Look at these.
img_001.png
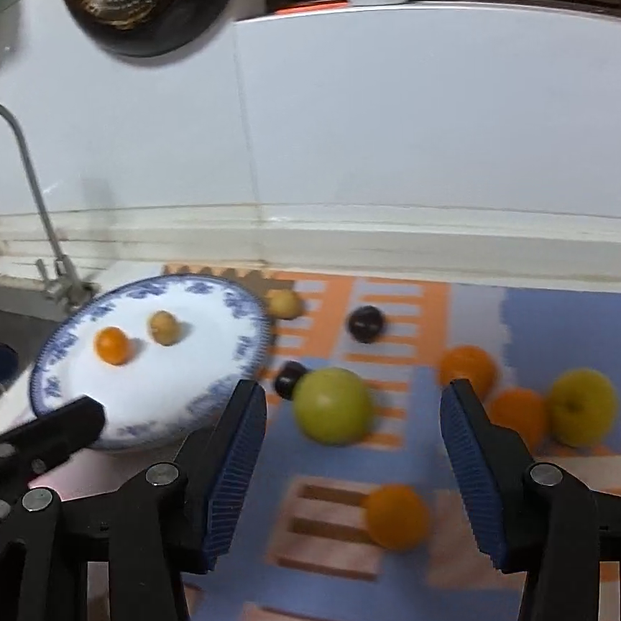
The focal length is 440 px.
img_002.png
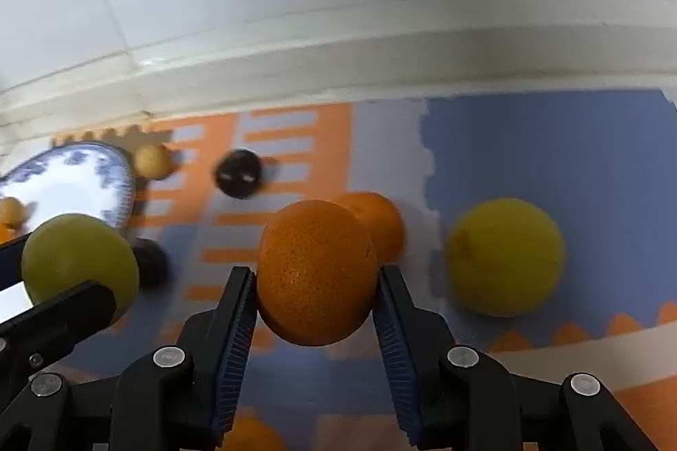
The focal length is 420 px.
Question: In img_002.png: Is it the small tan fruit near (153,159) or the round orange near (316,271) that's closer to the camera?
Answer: round orange

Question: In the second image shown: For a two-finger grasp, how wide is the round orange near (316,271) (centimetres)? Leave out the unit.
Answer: 3.2

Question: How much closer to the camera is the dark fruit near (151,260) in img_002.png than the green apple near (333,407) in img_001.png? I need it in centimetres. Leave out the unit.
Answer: 4.1

